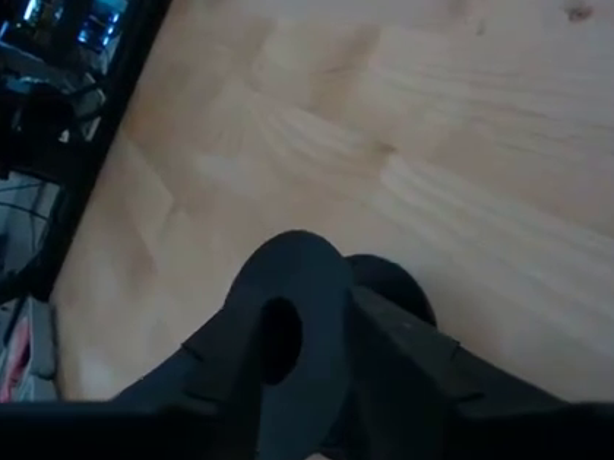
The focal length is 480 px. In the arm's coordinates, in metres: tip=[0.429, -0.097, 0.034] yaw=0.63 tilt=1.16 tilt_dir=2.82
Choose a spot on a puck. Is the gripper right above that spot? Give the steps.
Puck: pixel (296, 323)
Where the gripper would land: (310, 305)
Gap right in the picture ≈ -0.006 m
Gap up in the picture ≈ -0.003 m
Picture right, in the arm's axes = (cos(yaw), sin(yaw)) = (cos(0.63), sin(0.63)) = (0.808, 0.589)
Picture up, in the arm's axes = (-sin(yaw), cos(yaw)) = (-0.589, 0.808)
Move = gap right * picture right + gap up * picture up = -0.006 * (0.808, 0.589) + (-0.003) * (-0.589, 0.808) = (-0.003, -0.006) m
New position = tip + move = (0.429, -0.097) + (-0.003, -0.006) = (0.426, -0.103) m
Distance to move = sqrt((-0.003)^2 + (-0.006)^2) = 0.007 m
Lined up (within 0.02 m)? 0.007 < 0.02, so yes
